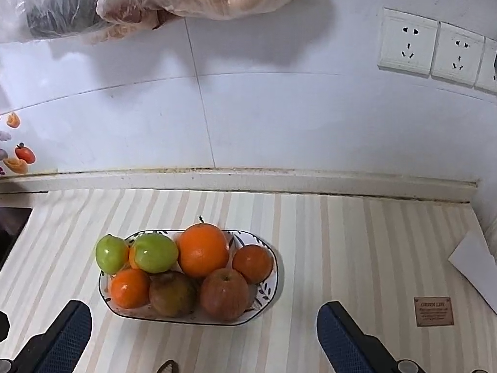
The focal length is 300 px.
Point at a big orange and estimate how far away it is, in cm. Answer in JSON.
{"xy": [203, 249], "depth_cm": 40.3}
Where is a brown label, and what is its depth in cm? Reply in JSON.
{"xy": [434, 311], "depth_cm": 34.5}
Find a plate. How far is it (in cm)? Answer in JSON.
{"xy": [263, 293], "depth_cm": 40.8}
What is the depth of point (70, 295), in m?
0.478
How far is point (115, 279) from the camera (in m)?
0.410
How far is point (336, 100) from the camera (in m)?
0.392
